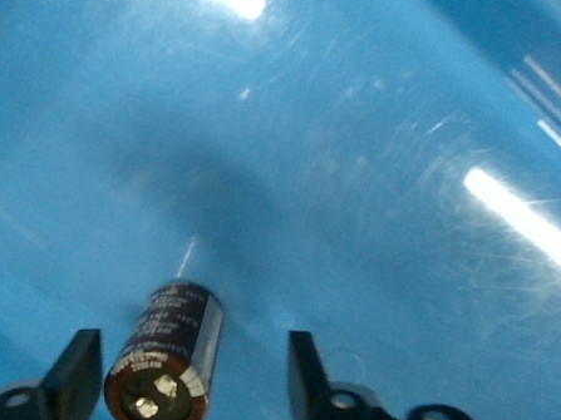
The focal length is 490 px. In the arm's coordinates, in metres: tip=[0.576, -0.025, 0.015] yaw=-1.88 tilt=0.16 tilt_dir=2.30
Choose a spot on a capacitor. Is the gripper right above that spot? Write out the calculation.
Capacitor: at (171, 360)
Spot straight below the gripper: (193, 370)
Error right in the picture ≈ -0.002 m
Error up in the picture ≈ 0.020 m
Picture right, in the arm's axes = (cos(yaw), sin(yaw)) = (cos(-1.88), sin(-1.88)) = (-0.304, -0.953)
Picture up, in the arm's axes = (-sin(yaw), cos(yaw)) = (0.953, -0.304)
Move = error right * picture right + error up * picture up = -0.002 * (-0.304, -0.953) + 0.020 * (0.953, -0.304) = (0.020, -0.004) m
Goal = tip + move = (0.576, -0.025) + (0.020, -0.004) = (0.596, -0.029) m
Length of the move = sqrt(0.020^2 + (-0.004)^2) = 0.02040 m
Lined up (within 0.02 m)? 0.02040 >= 0.02, so no
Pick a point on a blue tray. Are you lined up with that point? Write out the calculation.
Blue tray: at (383, 132)
Spot straight below the gripper: (193, 370)
Error right in the picture ≈ 0.062 m
Error up in the picture ≈ 0.079 m
Picture right, in the arm's axes = (cos(yaw), sin(yaw)) = (cos(-1.88), sin(-1.88)) = (-0.304, -0.953)
Picture up, in the arm's axes = (-sin(yaw), cos(yaw)) = (0.953, -0.304)
Move = error right * picture right + error up * picture up = 0.062 * (-0.304, -0.953) + 0.079 * (0.953, -0.304) = (0.056, -0.083) m
Goal = tip + move = (0.576, -0.025) + (0.056, -0.083) = (0.632, -0.108) m
Length of the move = sqrt(0.056^2 + (-0.083)^2) = 0.100 m
Lined up (within 0.02 m)? 0.100 >= 0.02, so no
